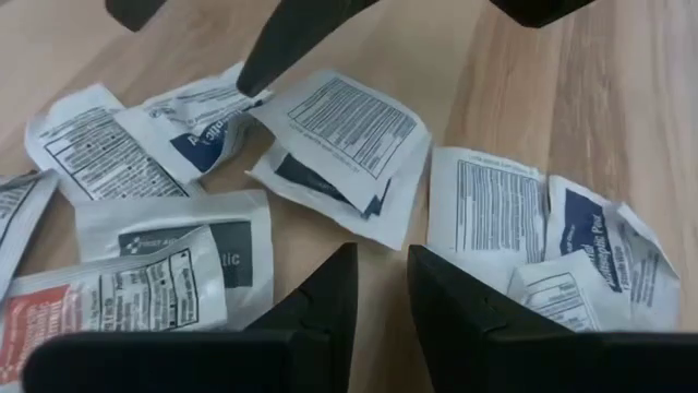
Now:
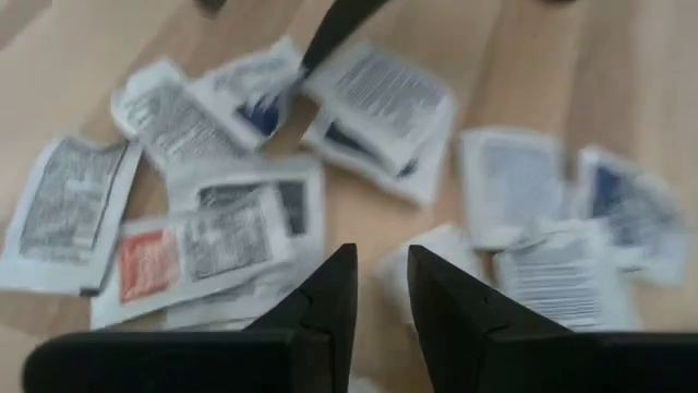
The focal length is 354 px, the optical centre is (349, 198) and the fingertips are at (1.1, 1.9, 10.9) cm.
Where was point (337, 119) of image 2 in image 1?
[292, 150]
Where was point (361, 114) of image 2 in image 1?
[320, 143]
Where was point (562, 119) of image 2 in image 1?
[543, 150]
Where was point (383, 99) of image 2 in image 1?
[346, 128]
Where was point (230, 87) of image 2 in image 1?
[171, 116]
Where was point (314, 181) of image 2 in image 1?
[262, 223]
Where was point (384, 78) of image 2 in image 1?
[348, 105]
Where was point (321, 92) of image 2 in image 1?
[274, 120]
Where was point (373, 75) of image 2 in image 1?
[335, 102]
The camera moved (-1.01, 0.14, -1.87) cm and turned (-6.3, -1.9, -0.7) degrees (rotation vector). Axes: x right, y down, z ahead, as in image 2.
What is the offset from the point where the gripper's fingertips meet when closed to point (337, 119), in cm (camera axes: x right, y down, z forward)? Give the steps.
Same point in image 1: (292, 150)
Lens distortion: small
With the camera's turn undone = (292, 150) rotated by (6.3, 1.9, 0.7) degrees = (304, 109)
Shift in x = 304 − 337 = -33 px
Pixels from centre = 304 − 349 = -45 px
Depth = (focal length × move right − pixels from centre × move ahead) ÷ shift = (354 × (-1.01) − (-45) × (-1.87)) ÷ (-33) = (-357.54 − 84.15) ÷ (-33) = -441.69 ÷ (-33) = 13.4 cm
Right of the camera = (x − centre x) × depth ÷ focal length = (337 − 349) × 13.4 ÷ 354 = -0.5 cm
Down from the camera = (y − centre y) × depth ÷ focal length = (119 − 198) × 13.4 ÷ 354 = -3.0 cm
Offset = (right, down, depth) − fingertips = (-0.5, -3.0, 13.4) − (1.1, 1.9, 10.9) = (-1.6, -4.9, 2.5) cm
If I closed now, would that point be between the fingertips? no
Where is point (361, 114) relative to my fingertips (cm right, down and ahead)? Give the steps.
Same point in image 1: (320, 143)
Lens distortion: small
With the camera's turn undone = (320, 143) rotated by (6.3, 1.9, 0.7) degrees = (332, 102)
Shift in x = 332 − 361 = -29 px
Pixels from centre = 332 − 349 = -17 px
Depth = (focal length × move right − pixels from centre × move ahead) ÷ shift = (354 × (-1.01) − (-17) × (-1.87)) ÷ (-29) = (-357.54 − 31.79) ÷ (-29) = -389.33 ÷ (-29) = 13.4 cm
Right of the camera = (x − centre x) × depth ÷ focal length = (361 − 349) × 13.4 ÷ 354 = 0.5 cm
Down from the camera = (y − centre y) × depth ÷ focal length = (114 − 198) × 13.4 ÷ 354 = -3.2 cm
Offset = (right, down, depth) − fingertips = (0.5, -3.2, 13.4) − (1.1, 1.9, 10.9) = (-0.6, -5.1, 2.5) cm
If I closed now, would that point be between the fingertips? no
